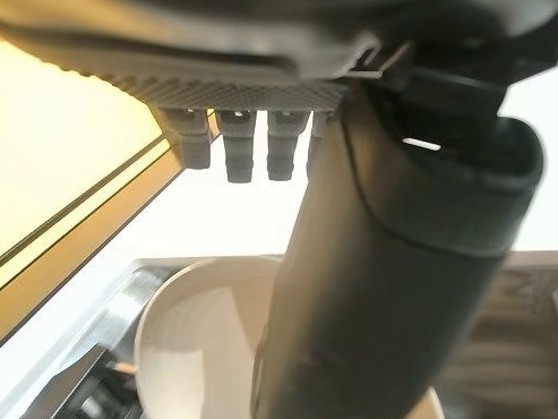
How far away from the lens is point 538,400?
209mm

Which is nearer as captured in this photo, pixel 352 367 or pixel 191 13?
pixel 191 13

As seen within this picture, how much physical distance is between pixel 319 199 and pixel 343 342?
1.15 inches

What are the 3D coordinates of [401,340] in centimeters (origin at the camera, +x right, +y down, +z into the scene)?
(2.3, 2.5, 6.7)

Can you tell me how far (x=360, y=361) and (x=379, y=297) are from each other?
0.057ft

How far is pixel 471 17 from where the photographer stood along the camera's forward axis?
0.049m

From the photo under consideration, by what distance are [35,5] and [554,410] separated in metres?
0.285

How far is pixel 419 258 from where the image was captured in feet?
0.190

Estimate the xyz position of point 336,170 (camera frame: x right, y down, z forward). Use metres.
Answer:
(0.010, -0.007, 0.061)

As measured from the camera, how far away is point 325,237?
0.065 m

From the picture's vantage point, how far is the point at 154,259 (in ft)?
1.300

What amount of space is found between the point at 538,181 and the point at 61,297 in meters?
0.443

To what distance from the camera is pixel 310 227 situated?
0.070 m

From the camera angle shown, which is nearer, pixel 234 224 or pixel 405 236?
pixel 405 236

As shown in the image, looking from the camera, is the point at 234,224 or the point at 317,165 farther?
the point at 234,224

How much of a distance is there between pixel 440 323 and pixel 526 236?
0.215 metres

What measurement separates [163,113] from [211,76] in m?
0.039

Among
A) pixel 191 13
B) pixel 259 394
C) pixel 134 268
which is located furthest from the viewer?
pixel 134 268

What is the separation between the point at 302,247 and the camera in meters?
0.072

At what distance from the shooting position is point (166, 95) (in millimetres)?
77

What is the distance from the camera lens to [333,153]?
0.203 ft

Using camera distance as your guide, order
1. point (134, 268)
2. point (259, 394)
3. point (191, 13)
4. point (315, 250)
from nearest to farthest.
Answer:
point (191, 13) → point (315, 250) → point (259, 394) → point (134, 268)

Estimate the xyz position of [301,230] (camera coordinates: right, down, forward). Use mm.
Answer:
(5, 4, 73)
